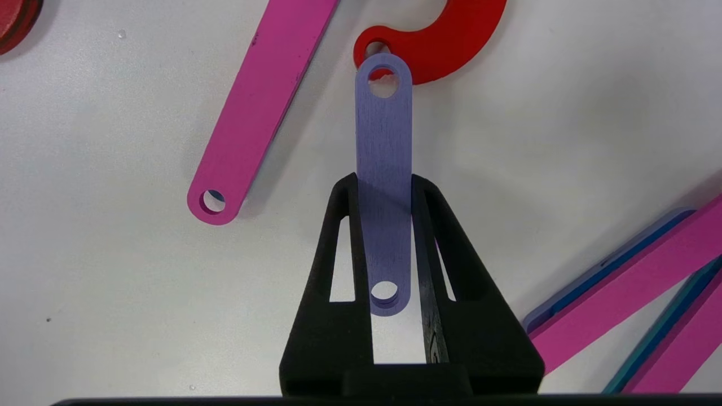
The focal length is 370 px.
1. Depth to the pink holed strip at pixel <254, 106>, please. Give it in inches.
The camera is 5.1 in from the pink holed strip at pixel <254, 106>.
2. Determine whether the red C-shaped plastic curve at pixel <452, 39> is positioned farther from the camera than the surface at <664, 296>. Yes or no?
No
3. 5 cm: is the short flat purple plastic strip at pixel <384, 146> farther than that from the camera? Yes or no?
Yes
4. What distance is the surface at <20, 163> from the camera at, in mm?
Somewhere near 142 mm.
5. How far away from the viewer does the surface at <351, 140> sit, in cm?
That's 14.3 cm.
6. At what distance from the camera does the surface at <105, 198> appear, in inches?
Around 5.8 in.
